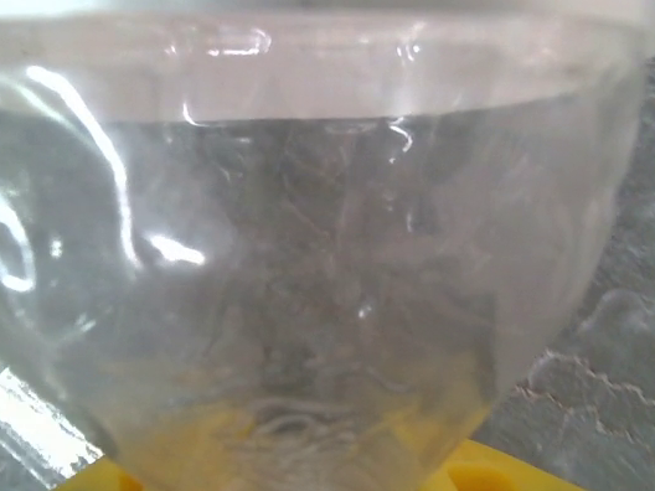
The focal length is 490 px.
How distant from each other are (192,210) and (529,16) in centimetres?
7.6

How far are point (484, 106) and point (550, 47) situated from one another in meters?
0.02

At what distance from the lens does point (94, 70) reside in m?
0.09

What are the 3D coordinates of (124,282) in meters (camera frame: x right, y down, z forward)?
(-0.038, 0.007, 0.090)

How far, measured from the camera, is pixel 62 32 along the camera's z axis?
8.8cm

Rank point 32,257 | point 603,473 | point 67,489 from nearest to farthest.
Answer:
1. point 67,489
2. point 32,257
3. point 603,473

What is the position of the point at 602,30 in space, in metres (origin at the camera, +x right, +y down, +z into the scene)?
(0.055, -0.043, 0.099)

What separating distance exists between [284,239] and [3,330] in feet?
0.18

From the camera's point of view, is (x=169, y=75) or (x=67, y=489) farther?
(x=169, y=75)

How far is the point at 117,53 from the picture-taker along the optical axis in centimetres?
9.0

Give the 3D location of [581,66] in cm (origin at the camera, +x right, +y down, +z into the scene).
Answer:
(5.2, -3.6, 10.0)

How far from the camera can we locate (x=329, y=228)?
94 millimetres

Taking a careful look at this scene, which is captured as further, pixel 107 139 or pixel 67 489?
pixel 107 139

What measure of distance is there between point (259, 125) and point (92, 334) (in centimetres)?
5.1

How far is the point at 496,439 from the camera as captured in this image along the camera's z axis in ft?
0.34

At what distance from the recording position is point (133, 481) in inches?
2.61

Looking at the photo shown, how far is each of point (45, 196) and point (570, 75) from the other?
0.346ft

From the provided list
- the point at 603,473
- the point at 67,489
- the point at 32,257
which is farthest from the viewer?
the point at 603,473

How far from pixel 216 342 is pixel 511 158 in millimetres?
70

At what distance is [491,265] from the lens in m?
0.10

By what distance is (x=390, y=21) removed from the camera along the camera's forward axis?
95 millimetres

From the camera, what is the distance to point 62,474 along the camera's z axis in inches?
3.67
